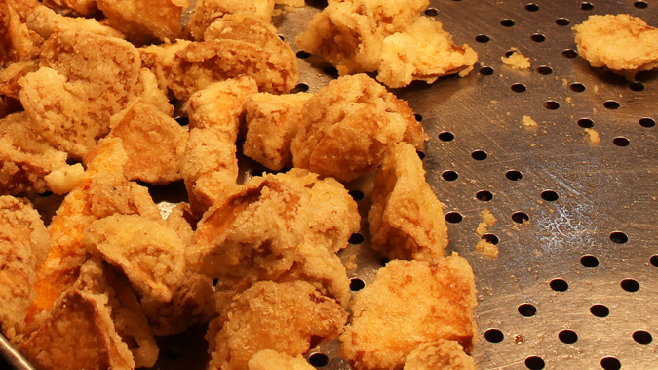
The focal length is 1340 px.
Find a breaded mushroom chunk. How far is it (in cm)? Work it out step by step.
Position in the image: (410, 316)
Edges: (341, 353), (472, 276)
Apparent size = √((472 - 341)² + (353 - 276)²) = 152 px
Actual size ≈ 4.8 cm
Depth = focal length × actual size / apparent size = 1340 × 4.8 / 152 = 42.3 cm
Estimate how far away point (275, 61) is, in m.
0.511
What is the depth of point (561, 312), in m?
0.434
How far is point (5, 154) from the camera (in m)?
0.473
